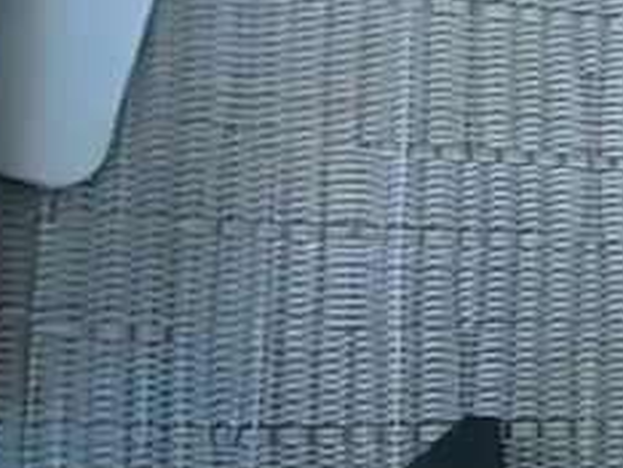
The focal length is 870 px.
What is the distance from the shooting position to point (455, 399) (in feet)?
0.335

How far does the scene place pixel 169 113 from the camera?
105 millimetres

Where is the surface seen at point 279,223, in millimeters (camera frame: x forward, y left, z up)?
(104, 3, 1)

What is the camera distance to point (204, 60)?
0.349 feet

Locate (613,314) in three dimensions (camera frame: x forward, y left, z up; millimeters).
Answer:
(104, -38, -10)

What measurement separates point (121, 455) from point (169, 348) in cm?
1.3

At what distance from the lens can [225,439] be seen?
3.95 inches

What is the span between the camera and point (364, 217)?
0.344 feet

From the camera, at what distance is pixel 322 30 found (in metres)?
0.108

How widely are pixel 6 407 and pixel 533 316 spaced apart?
5.9 cm

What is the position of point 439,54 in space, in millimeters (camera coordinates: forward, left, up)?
(108, -16, 22)

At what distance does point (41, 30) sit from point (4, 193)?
1.8 centimetres

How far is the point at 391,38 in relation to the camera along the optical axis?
4.27 inches

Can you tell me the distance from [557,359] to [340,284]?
1.10 inches

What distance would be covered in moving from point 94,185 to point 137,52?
16 millimetres

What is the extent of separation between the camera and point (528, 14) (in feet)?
0.359

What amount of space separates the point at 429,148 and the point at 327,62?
1.6 cm

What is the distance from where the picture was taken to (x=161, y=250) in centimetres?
10.3
